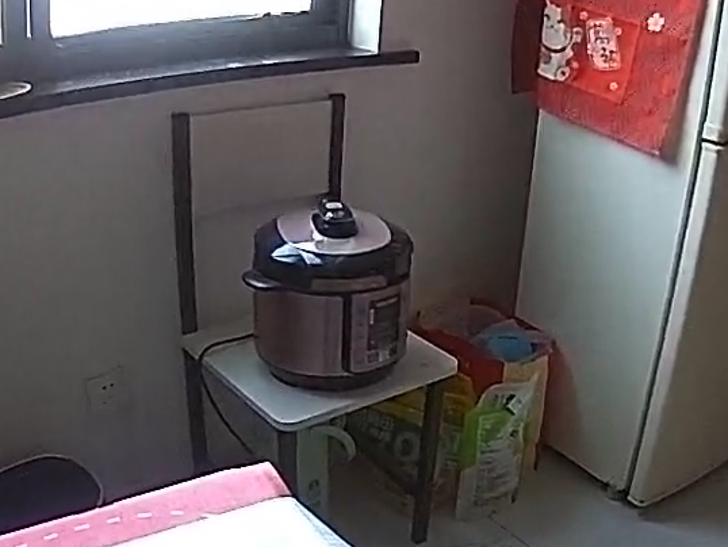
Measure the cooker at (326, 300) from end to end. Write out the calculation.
Real span ≈ 32.2 cm
Endpoints: (321, 388), (333, 198)
Span in the image = √((333 − 321)² + (388 − 198)²) = 190 px
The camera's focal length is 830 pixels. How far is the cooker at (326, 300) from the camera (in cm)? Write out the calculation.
Depth = focal length × real span ÷ span in the image = 830 × 32.2 ÷ 190 = 140.7 cm
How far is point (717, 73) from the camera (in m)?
1.39
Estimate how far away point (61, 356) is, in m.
1.41
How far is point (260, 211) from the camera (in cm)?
157.6
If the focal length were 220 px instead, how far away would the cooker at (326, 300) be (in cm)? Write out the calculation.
Depth = focal length × real span ÷ span in the image = 220 × 32.2 ÷ 190 = 37.3 cm
